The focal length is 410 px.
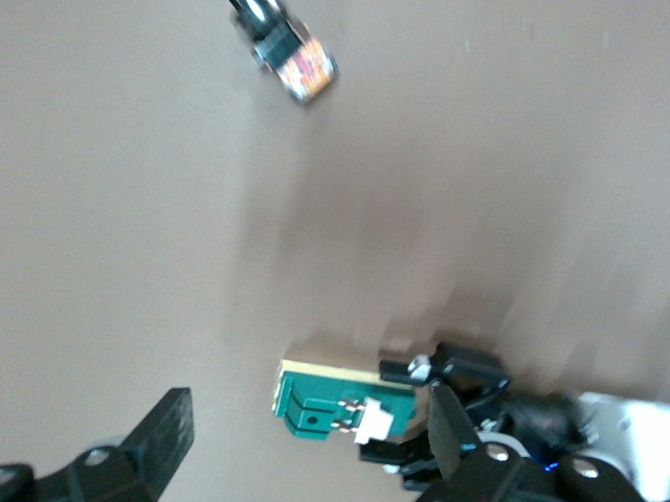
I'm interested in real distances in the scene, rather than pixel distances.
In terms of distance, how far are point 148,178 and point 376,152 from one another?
171 millimetres

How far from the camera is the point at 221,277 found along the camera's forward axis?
329mm

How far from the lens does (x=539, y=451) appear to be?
0.329m

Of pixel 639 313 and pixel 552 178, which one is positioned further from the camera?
pixel 639 313

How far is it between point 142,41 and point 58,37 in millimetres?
53

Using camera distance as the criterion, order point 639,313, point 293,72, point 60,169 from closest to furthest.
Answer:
point 293,72
point 60,169
point 639,313

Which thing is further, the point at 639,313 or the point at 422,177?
the point at 639,313

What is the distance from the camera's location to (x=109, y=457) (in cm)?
10.5

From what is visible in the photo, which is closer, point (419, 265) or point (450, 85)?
point (450, 85)

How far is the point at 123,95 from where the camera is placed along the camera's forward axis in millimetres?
278

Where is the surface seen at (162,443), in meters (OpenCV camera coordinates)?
(-0.054, 0.059, 0.124)

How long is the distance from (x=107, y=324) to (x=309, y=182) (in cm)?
20.5

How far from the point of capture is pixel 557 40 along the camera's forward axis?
292mm

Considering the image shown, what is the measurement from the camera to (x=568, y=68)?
29.9cm

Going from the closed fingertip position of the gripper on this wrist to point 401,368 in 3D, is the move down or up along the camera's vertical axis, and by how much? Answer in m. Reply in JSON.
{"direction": "down", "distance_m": 0.040}

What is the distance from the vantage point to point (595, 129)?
0.317 m

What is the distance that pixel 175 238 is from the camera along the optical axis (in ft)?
1.034

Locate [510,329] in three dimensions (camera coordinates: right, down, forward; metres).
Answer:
(0.160, 0.072, 0.373)

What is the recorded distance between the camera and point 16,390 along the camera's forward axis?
1.138 ft

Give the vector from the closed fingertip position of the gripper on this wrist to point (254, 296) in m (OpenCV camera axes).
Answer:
(-0.058, -0.023, 0.174)

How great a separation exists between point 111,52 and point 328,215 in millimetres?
186

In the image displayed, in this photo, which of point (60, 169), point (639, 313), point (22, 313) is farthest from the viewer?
point (639, 313)

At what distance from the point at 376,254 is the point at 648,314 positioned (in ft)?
0.901

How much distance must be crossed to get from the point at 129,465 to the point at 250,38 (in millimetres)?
246

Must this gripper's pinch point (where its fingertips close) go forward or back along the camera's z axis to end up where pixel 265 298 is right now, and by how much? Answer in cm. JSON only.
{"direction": "forward", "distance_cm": 17.5}

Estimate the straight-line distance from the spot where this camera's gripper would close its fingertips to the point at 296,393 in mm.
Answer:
175

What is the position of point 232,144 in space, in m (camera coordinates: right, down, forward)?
(-0.077, -0.079, 0.296)
